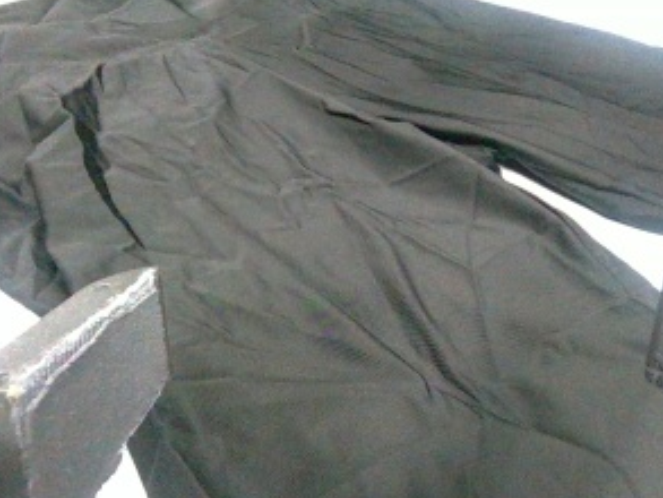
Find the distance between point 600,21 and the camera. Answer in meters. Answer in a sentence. The camera sees point 600,21 at a depth of 0.353 m.
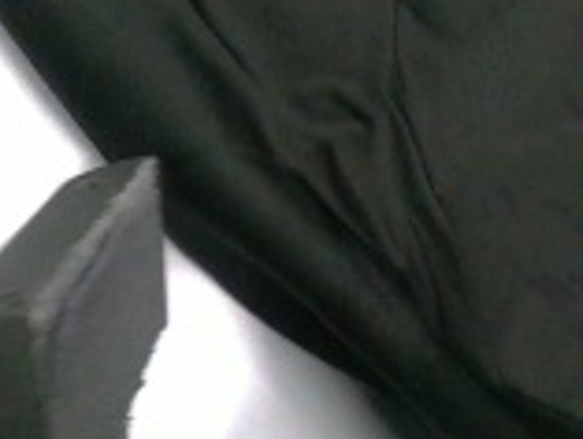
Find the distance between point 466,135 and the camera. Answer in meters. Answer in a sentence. The camera sees point 466,135 at a depth of 0.128 m.
